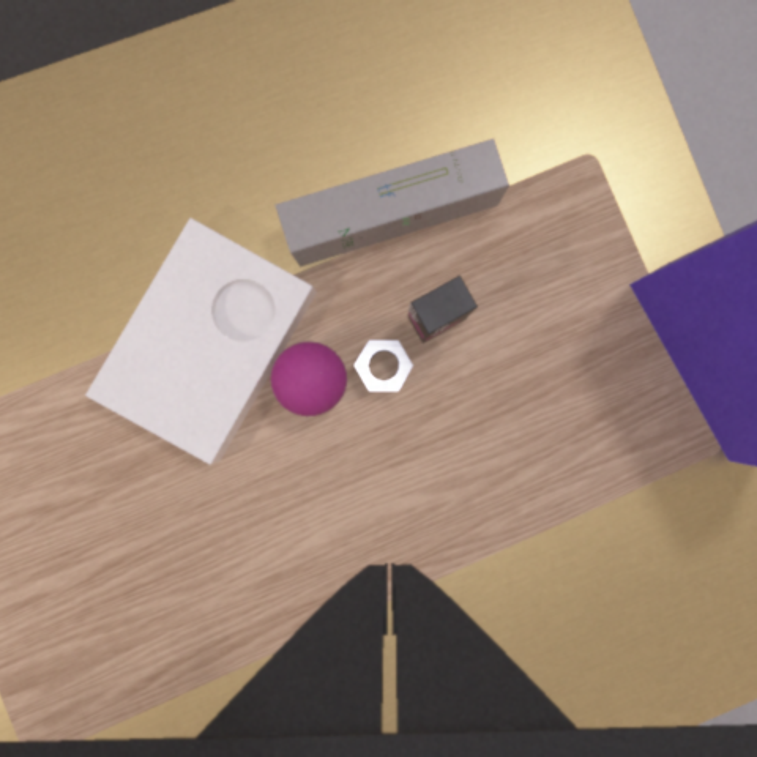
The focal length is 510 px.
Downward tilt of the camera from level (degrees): 88
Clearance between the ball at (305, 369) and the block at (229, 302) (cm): 0.6
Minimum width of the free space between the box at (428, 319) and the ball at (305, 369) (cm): 6.2
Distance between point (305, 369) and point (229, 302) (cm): 9.5
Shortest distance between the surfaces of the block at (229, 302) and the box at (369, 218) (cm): 1.1
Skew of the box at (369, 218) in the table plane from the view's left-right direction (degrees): 18
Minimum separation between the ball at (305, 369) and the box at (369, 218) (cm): 6.4
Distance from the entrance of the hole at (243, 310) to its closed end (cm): 0.8
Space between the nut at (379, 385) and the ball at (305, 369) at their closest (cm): 0.8
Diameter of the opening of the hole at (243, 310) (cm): 4.8
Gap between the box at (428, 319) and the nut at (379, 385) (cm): 1.7
